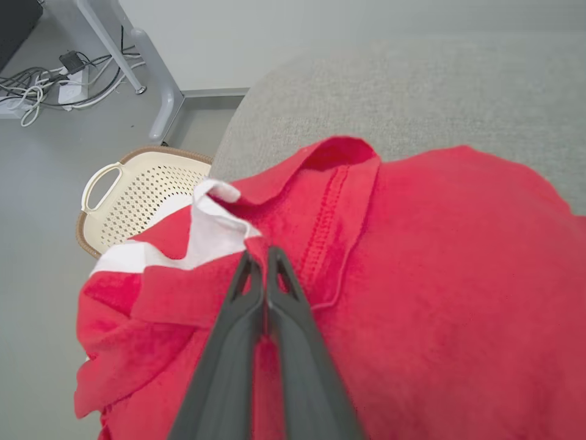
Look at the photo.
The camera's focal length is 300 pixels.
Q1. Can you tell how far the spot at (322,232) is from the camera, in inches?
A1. 4.7 in

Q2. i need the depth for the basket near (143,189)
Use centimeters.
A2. 62.0 cm

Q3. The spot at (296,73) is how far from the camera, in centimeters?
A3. 27.5 cm

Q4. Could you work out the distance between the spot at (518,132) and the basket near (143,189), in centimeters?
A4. 62.8 cm

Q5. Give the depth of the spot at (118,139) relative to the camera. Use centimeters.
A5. 87.6 cm

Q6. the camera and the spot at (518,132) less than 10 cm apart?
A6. No

